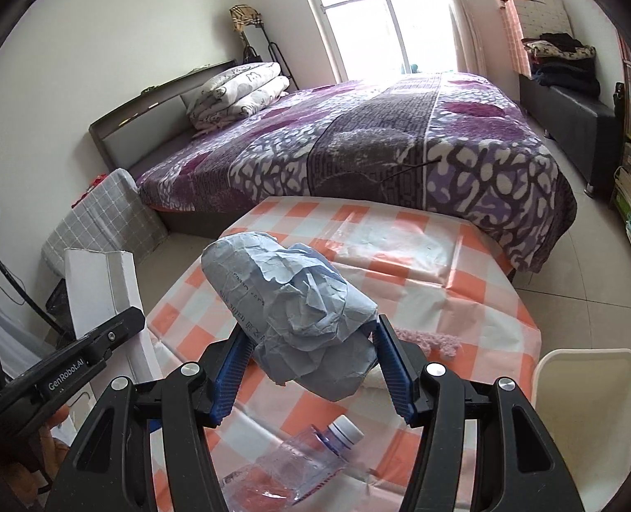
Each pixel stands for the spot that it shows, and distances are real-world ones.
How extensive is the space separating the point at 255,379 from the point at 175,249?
111.3 centimetres

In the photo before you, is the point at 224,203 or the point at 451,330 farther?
the point at 224,203

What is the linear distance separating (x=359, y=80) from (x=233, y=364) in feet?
6.206

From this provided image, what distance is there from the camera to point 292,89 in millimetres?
2358

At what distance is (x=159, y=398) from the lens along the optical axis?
2.43 inches

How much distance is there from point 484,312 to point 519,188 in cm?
24.6

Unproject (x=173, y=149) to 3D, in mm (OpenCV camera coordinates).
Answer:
(-1051, -794, 1549)

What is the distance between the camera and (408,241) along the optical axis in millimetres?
367

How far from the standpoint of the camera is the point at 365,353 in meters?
0.101

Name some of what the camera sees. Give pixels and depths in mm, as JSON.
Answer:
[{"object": "purple patterned blanket", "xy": [397, 145], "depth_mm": 443}, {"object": "orange-and-white checked tablecloth", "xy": [459, 294], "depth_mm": 279}]

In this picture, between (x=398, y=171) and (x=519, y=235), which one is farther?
(x=398, y=171)

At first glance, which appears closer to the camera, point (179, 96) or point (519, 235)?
point (519, 235)

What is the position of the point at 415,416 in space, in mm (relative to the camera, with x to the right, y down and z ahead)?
(30, 47, 60)

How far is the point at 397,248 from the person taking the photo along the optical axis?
1.184 ft

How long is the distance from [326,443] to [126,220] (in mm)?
1422

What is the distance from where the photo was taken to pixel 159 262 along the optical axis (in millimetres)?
1132

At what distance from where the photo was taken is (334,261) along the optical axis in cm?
37.4

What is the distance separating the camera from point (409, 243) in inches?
14.36
